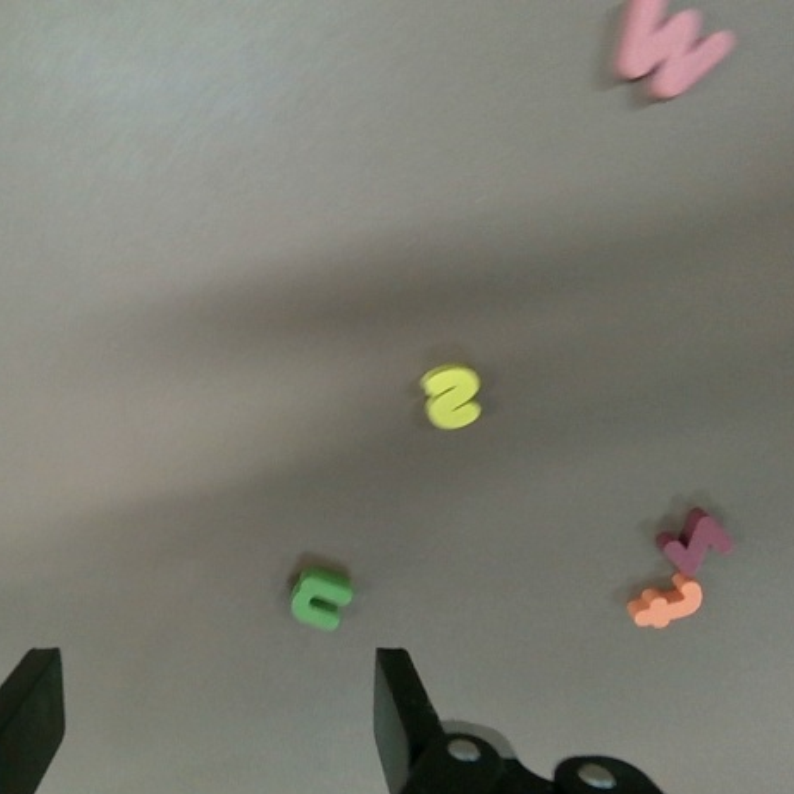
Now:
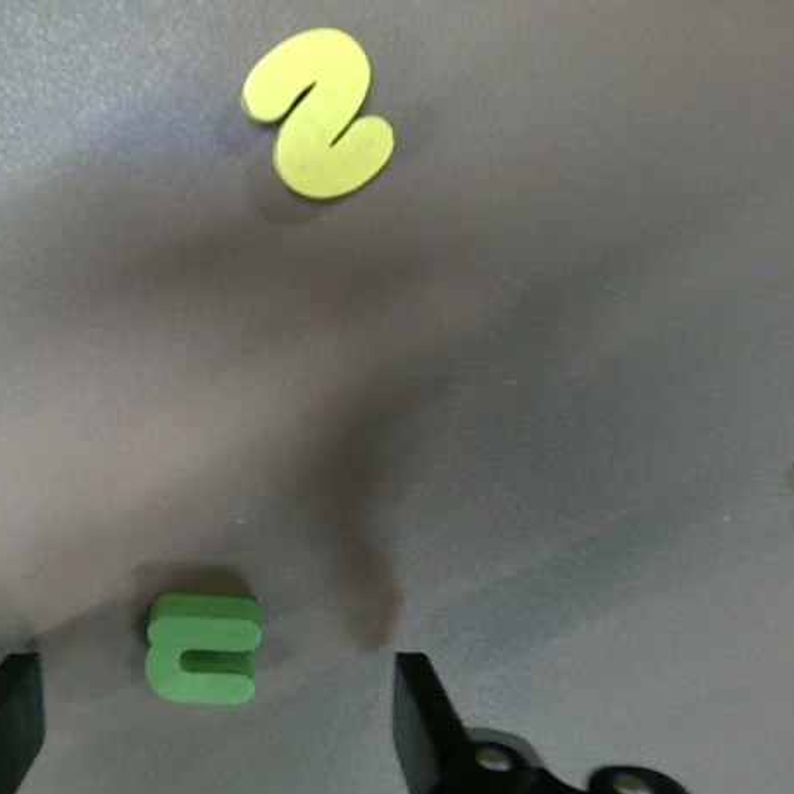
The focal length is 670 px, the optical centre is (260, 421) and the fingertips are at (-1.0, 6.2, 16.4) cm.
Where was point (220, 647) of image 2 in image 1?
[330, 599]
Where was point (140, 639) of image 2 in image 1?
[289, 587]
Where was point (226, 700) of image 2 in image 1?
[323, 626]
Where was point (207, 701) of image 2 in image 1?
[314, 624]
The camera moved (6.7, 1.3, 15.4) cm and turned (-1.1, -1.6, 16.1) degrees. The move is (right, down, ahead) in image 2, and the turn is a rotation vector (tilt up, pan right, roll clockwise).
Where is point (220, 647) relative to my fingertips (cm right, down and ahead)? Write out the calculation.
In image 1: (330, 599)
Lens distortion: small
Without the rotation = (330, 599) rotated by (1.1, 1.6, -16.1) degrees = (393, 557)
Disparity in x = 393 − 220 = 173 px
Pixels from centre = 393 − 260 = 133 px
Depth = (focal length × move right − pixels from centre × move ahead) ÷ disparity = (670 × 6.7 − 133 × 15.4) ÷ 173 = (4489 − 2048.2) ÷ 173 = 2440.8 ÷ 173 = 14.1 cm
Right of the camera = (x − centre x) × depth ÷ focal length = (220 − 260) × 14.1 ÷ 670 = -0.8 cm
Down from the camera = (y − centre y) × depth ÷ focal length = (647 − 421) × 14.1 ÷ 670 = 4.8 cm
From the fingertips = (right, down, depth) − fingertips = (-0.8, 4.8, 14.1) − (-1.0, 6.2, 16.4) = (0.2, -1.4, -2.3) cm
Between the fingers? maybe
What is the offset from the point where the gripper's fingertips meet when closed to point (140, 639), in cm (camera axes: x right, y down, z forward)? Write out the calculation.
In image 1: (289, 587)
Lens distortion: small
Without the rotation = (289, 587) rotated by (1.1, 1.6, -16.1) degrees = (350, 557)
Disparity in x = 350 − 140 = 210 px
Pixels from centre = 350 − 260 = 90 px
Depth = (focal length × move right − pixels from centre × move ahead) ÷ disparity = (670 × 6.7 − 90 × 15.4) ÷ 210 = (4489 − 1386) ÷ 210 = 3103 ÷ 210 = 14.8 cm
Right of the camera = (x − centre x) × depth ÷ focal length = (140 − 260) × 14.8 ÷ 670 = -2.7 cm
Down from the camera = (y − centre y) × depth ÷ focal length = (639 − 421) × 14.8 ÷ 670 = 4.8 cm
From the fingertips = (right, down, depth) − fingertips = (-2.7, 4.8, 14.8) − (-1.0, 6.2, 16.4) = (-1.7, -1.4, -1.6) cm
Between the fingers? maybe
